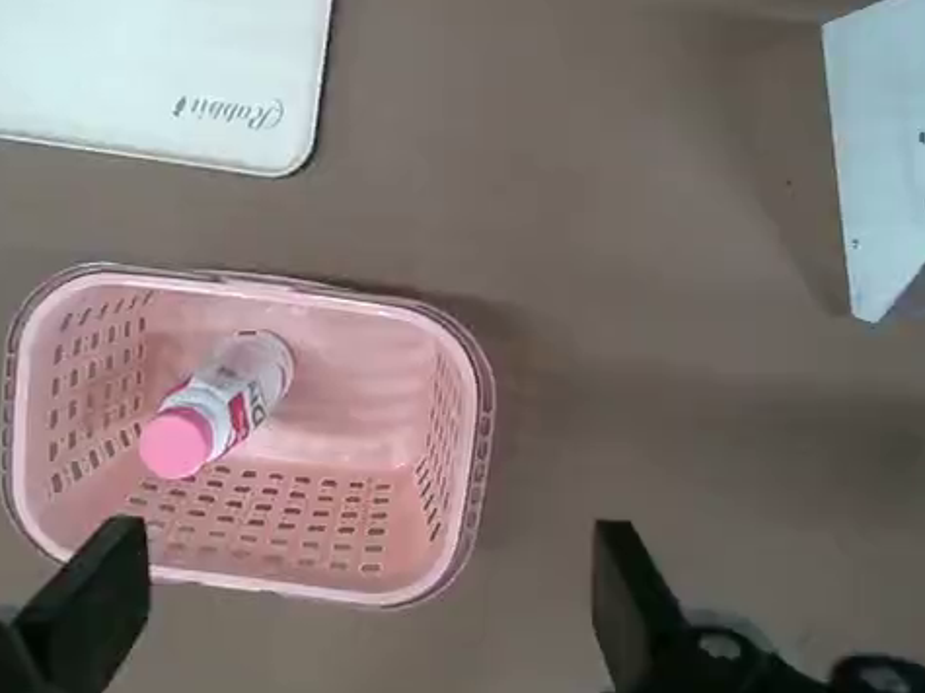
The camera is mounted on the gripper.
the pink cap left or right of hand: left
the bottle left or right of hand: left
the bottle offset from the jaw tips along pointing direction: 31.6 cm
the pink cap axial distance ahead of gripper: 26.1 cm
